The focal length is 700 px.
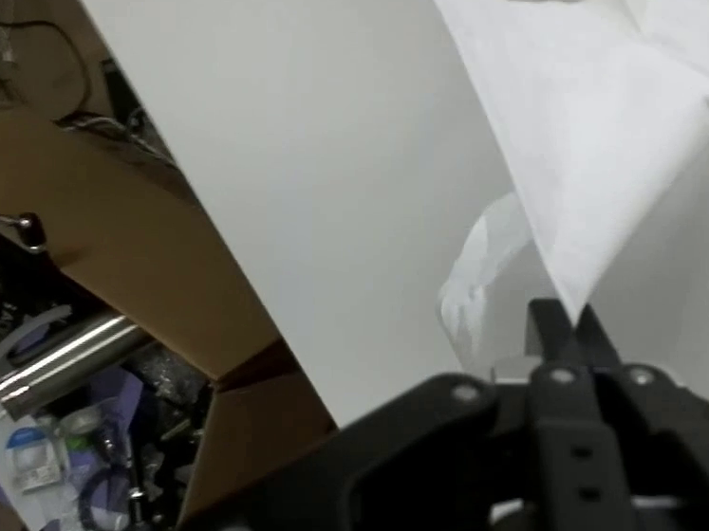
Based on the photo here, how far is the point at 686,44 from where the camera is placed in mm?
169

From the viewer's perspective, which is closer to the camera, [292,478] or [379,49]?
[292,478]

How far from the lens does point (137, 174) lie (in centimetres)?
130.4

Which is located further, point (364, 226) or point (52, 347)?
point (52, 347)

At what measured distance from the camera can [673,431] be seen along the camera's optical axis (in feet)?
0.320

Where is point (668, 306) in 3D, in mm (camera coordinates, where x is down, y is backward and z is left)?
(24, -381, -180)

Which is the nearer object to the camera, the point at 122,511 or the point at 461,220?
the point at 461,220

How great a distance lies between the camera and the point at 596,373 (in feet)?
0.421

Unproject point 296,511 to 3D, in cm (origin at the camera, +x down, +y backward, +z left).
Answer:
(3.2, -9.2, 0.7)

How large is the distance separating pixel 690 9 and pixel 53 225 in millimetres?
1094

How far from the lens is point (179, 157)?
542mm

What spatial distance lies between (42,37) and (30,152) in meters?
0.513

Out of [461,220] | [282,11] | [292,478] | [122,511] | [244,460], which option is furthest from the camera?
[122,511]

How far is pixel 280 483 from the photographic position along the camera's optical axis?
0.322 feet

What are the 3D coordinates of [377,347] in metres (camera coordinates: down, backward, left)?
(0.058, -0.493, -0.017)

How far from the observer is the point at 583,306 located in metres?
0.157

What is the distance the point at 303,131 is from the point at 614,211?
1.131 ft

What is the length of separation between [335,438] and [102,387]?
3.582 ft

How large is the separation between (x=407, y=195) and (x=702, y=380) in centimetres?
21.2

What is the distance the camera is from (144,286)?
104.7 cm

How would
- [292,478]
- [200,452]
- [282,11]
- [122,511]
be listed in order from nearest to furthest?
[292,478]
[282,11]
[200,452]
[122,511]

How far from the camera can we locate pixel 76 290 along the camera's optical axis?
3.462 feet

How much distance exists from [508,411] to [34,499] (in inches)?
48.35
